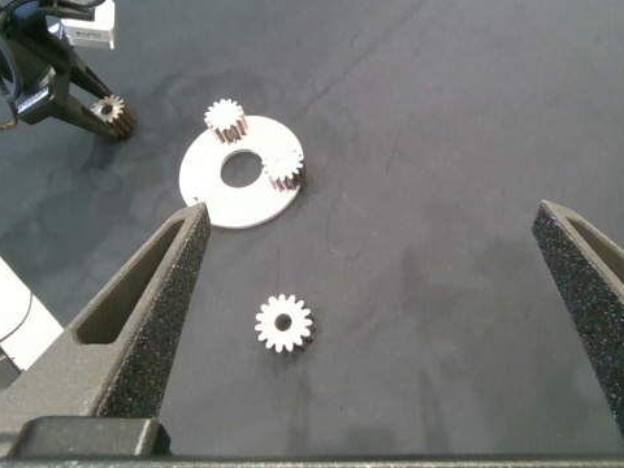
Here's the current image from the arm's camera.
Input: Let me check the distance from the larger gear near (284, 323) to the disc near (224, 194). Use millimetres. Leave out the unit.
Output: 153
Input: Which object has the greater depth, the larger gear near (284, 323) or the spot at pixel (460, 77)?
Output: spot at pixel (460, 77)
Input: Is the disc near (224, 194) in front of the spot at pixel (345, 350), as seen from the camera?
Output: nope
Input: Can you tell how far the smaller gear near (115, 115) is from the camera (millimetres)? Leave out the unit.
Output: 490
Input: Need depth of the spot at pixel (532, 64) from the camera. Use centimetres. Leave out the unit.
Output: 48.1
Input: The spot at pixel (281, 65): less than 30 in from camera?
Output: yep
